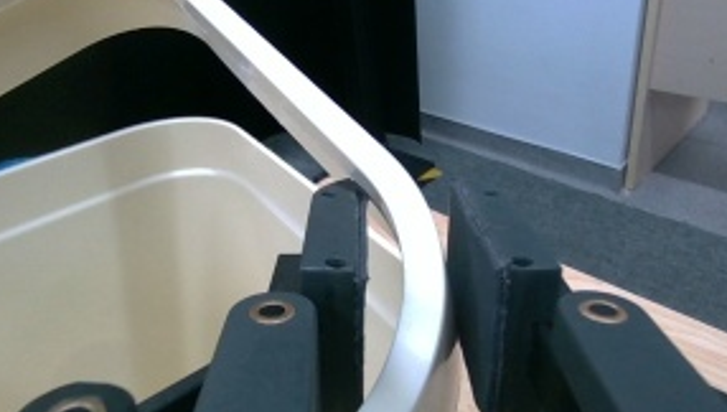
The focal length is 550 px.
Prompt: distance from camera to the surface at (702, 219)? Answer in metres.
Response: I'd say 1.446 m.

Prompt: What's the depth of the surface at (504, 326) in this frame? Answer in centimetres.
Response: The camera is 7.6 cm from the surface at (504, 326).

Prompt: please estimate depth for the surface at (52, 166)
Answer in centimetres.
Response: The surface at (52, 166) sits about 20.3 cm away.

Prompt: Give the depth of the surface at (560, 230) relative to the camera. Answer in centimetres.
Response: 150.4 cm or so.

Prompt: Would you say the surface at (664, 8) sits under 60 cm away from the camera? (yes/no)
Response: No

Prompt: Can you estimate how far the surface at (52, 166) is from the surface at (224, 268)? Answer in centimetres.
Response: I get 7.7 cm.

